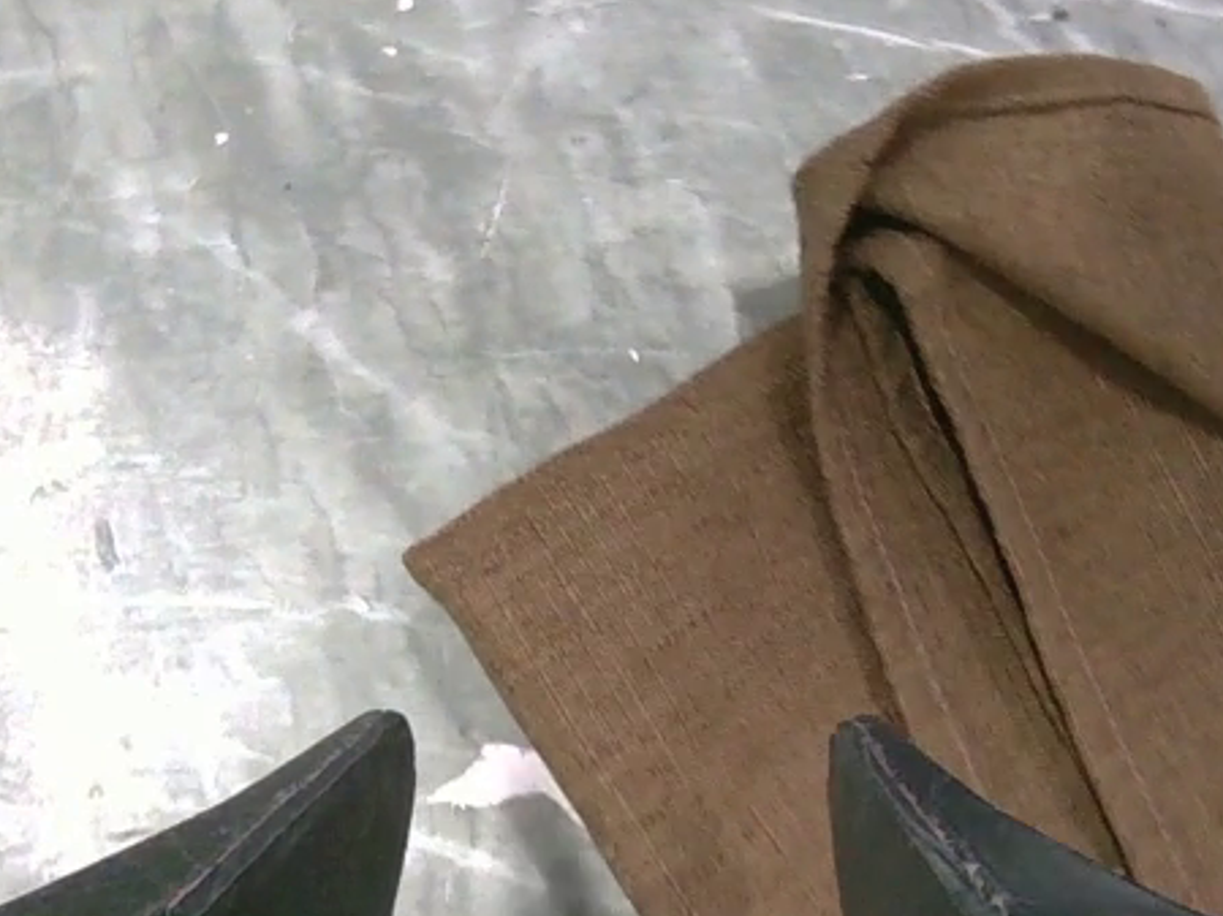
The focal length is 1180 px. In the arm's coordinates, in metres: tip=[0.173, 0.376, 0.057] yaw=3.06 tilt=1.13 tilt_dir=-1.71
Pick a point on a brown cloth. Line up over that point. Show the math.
Brown cloth: at (1001, 520)
Where the gripper would land: (604, 772)
Error right in the image ≈ 0.064 m
Error up in the image ≈ 0.041 m
Image right, in the arm's axes = (cos(yaw), sin(yaw)) = (cos(3.06), sin(3.06)) = (-0.997, 0.082)
Image up, in the arm's axes = (-sin(yaw), cos(yaw)) = (-0.082, -0.997)
Move = error right * image right + error up * image up = 0.064 * (-0.997, 0.082) + 0.041 * (-0.082, -0.997) = (-0.067, -0.036) m
Target = tip + move = (0.173, 0.376) + (-0.067, -0.036) = (0.106, 0.340) m
Distance to move = sqrt((-0.067)^2 + (-0.036)^2) = 0.076 m
Lined up before moving (within 0.02 m)? 0.076 >= 0.02, so no
